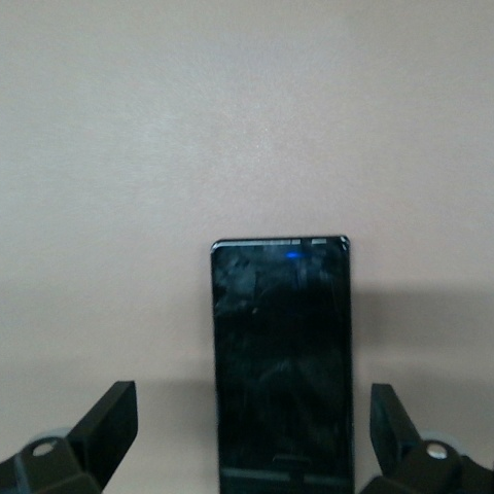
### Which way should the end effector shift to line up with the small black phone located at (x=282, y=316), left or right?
right

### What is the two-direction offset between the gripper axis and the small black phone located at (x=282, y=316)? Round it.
1 centimetre right, 2 centimetres up

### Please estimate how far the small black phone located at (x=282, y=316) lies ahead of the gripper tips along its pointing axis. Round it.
4 centimetres

